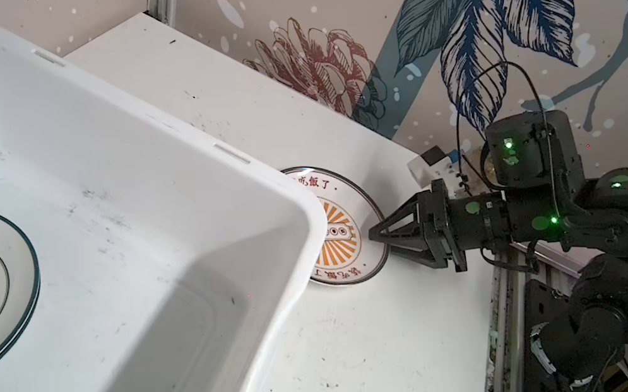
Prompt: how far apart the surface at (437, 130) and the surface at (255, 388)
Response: ~60.8 centimeters

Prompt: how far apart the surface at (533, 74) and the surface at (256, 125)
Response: ~41.1 centimeters

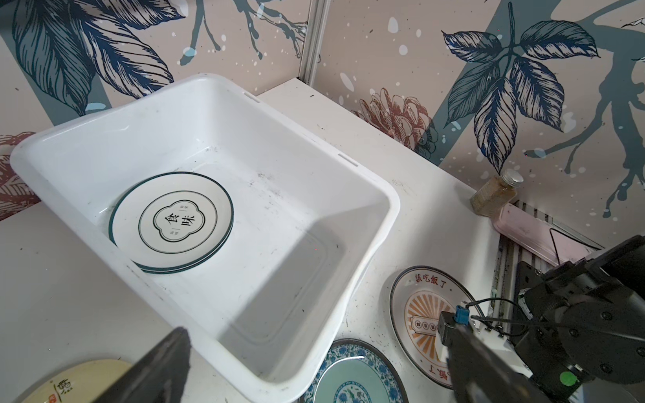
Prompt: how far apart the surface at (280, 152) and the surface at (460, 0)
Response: ~49.7 centimeters

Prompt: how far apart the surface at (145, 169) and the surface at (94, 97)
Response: ~13.0 centimeters

